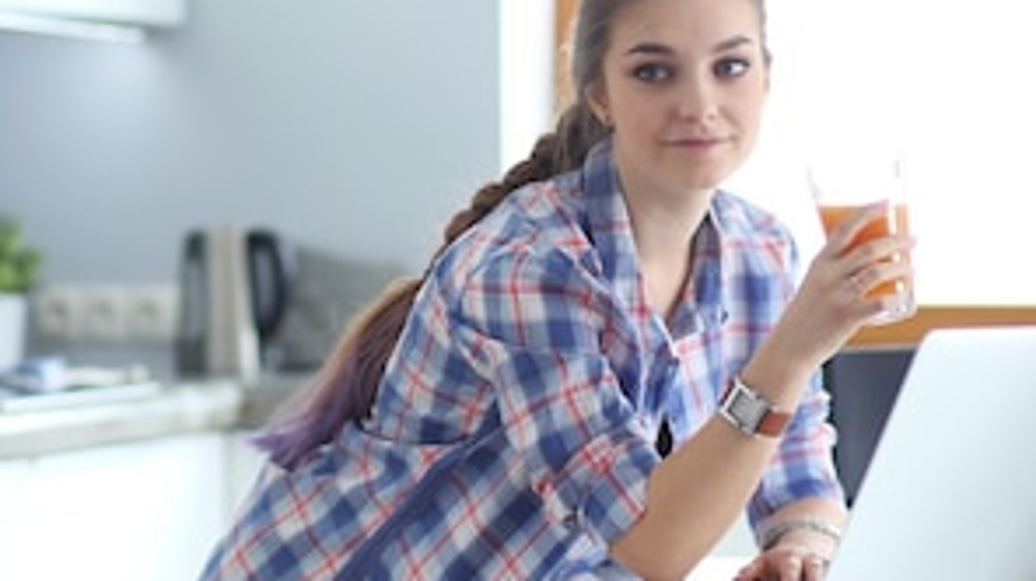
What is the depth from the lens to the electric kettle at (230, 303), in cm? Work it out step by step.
Edges: (230, 226), (230, 377)
Real size across the view ≈ 21.3 cm
Apparent size = 377 - 226 = 151 px
Focal length ≈ 3570 px
Depth = focal length × real size / apparent size = 3570 × 21.3 / 151 = 503.6 cm
